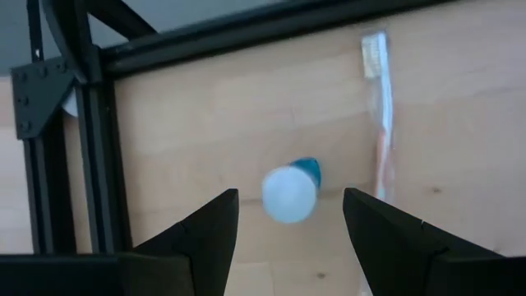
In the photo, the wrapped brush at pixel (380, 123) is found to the right of the gripper.
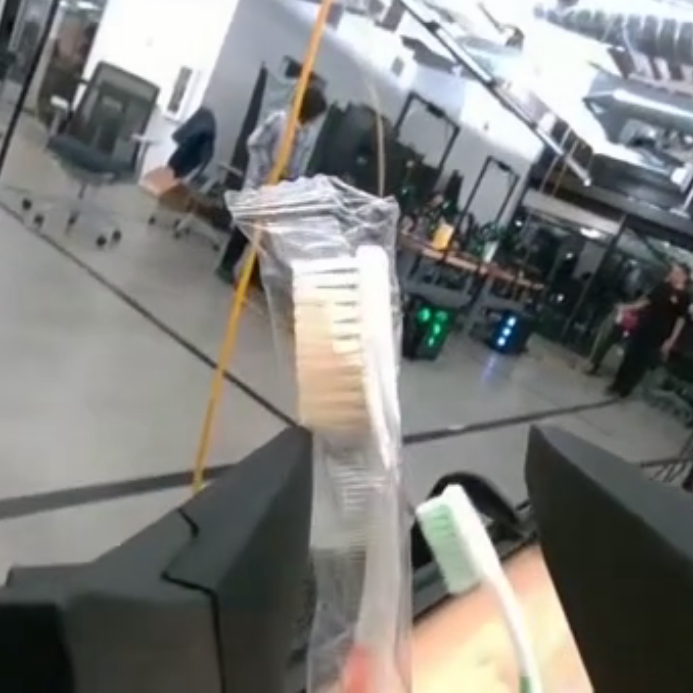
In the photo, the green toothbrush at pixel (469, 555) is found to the right of the gripper.
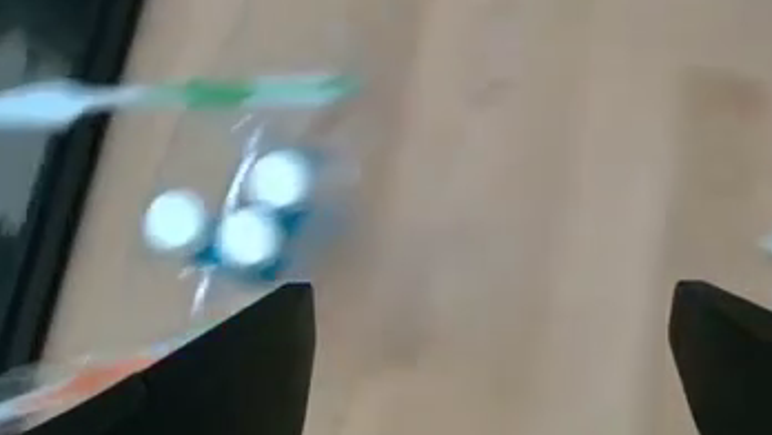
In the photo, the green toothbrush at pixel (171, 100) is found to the left of the gripper.
